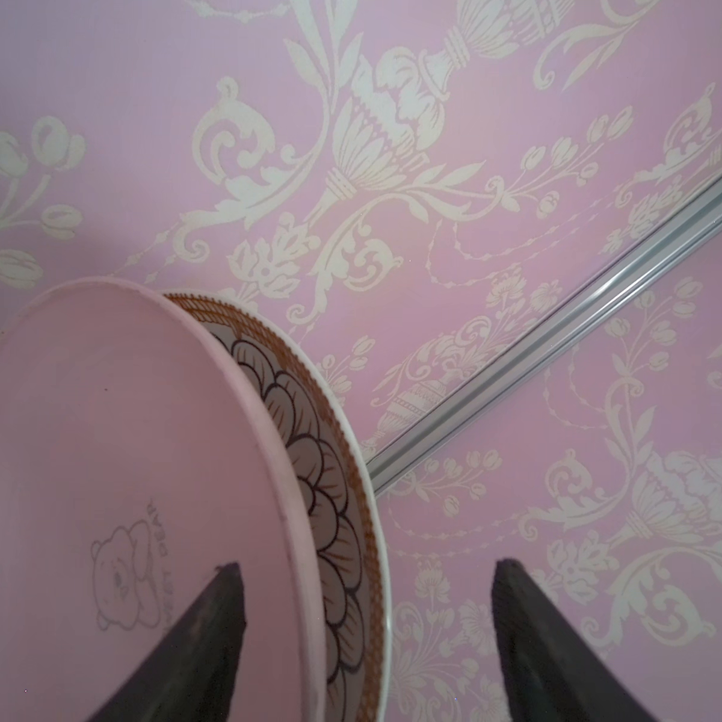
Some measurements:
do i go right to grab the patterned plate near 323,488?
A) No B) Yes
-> A
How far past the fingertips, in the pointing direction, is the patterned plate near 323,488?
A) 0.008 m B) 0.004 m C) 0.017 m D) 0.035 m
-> D
